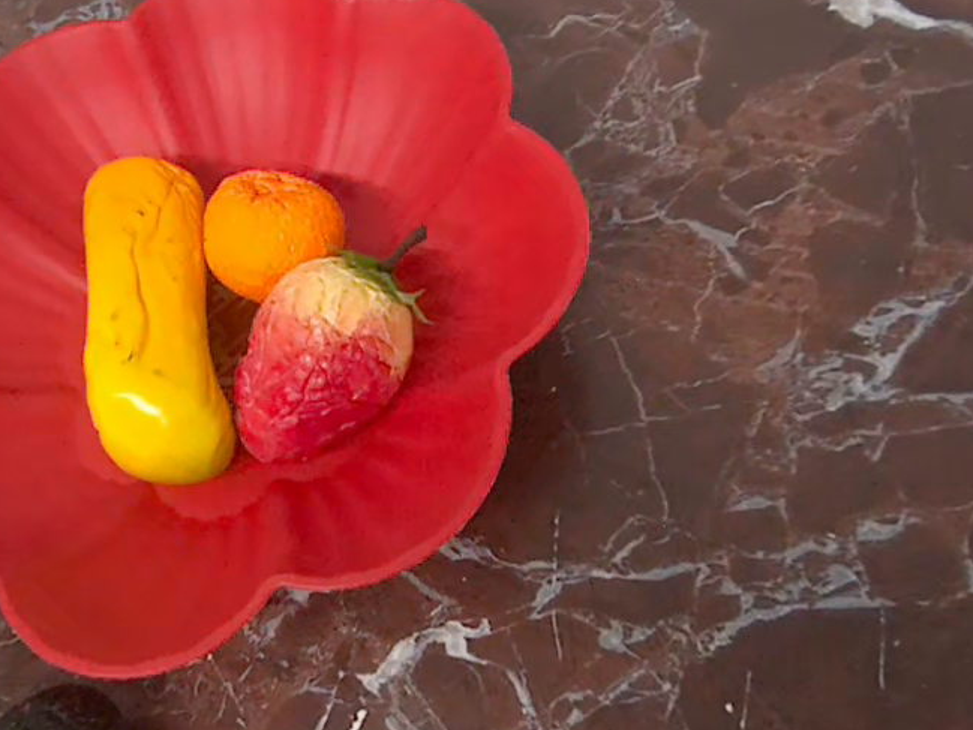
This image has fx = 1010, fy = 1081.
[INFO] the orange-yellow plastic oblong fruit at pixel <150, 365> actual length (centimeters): 11.5
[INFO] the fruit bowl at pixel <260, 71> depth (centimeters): 39.9
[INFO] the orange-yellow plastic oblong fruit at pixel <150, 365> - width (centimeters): 4.0
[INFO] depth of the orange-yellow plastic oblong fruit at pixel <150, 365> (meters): 0.324
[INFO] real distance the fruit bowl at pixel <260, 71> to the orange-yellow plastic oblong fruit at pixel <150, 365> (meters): 0.135
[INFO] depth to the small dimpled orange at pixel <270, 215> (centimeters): 34.7
